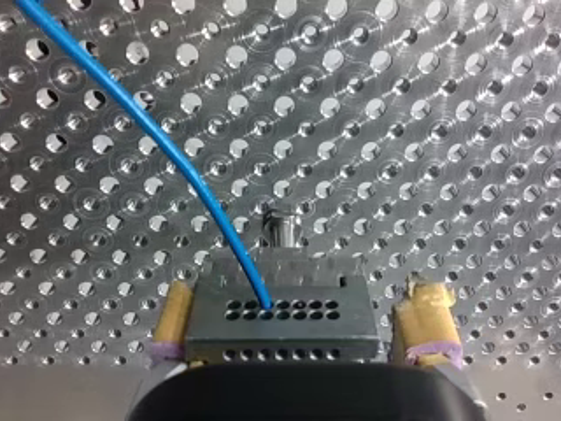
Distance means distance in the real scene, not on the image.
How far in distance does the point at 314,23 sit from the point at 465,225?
0.12 meters

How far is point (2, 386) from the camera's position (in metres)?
0.31

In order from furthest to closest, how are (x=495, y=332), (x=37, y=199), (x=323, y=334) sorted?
(x=495, y=332), (x=37, y=199), (x=323, y=334)

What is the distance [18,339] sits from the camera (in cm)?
29.3

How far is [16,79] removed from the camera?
8.88 inches

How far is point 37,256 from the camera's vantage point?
270mm

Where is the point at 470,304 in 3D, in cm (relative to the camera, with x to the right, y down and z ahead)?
(10.4, 5.1, 28.3)

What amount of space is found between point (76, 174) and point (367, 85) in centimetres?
13.7

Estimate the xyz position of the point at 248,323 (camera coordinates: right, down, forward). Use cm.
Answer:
(-0.8, 2.7, 12.5)

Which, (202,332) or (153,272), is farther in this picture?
(153,272)

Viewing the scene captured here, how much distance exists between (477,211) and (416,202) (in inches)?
1.23

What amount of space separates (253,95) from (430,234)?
111mm

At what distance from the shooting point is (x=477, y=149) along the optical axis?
24.0 centimetres

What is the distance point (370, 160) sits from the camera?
9.55 inches

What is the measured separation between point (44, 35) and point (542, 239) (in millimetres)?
246

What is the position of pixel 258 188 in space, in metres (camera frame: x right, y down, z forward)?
(-0.010, -0.010, 0.249)

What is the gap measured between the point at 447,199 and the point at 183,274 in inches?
5.44

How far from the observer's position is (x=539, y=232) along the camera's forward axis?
26.2 centimetres

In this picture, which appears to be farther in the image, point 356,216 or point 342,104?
point 356,216

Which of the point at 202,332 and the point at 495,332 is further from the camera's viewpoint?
the point at 495,332

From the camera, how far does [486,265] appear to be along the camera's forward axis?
0.890 ft

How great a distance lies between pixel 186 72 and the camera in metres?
0.22

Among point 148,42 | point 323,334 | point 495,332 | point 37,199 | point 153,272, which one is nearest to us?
point 323,334
